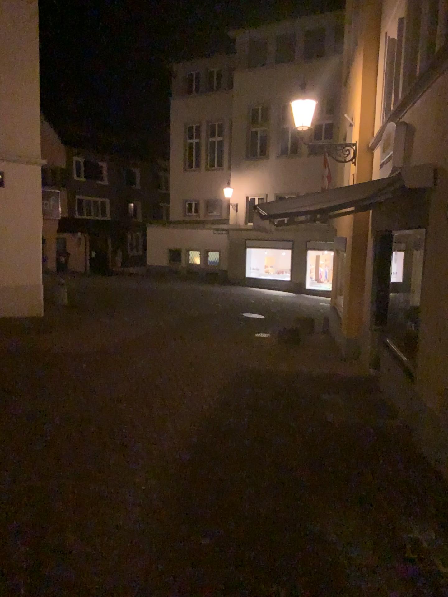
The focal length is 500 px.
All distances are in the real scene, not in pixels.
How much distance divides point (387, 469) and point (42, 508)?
2590 mm

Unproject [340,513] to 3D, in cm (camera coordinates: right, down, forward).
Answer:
(77, 144, 326)

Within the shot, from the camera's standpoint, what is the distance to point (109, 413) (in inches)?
195

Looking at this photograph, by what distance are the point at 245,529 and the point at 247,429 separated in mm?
1842

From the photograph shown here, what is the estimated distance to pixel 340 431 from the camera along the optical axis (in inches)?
190

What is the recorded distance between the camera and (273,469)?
397cm

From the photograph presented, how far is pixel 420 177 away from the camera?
4.57 metres

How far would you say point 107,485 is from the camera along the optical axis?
3514 millimetres

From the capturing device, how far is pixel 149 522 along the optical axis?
3092mm

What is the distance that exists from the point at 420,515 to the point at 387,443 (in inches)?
51.6

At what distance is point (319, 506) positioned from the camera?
3.35 meters

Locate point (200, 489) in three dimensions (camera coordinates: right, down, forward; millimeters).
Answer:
(-161, 1422, 3586)

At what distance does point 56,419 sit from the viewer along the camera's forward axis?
4621mm

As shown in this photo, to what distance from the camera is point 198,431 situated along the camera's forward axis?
4.77 m

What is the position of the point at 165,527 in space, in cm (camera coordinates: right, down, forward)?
(-35, 144, 305)
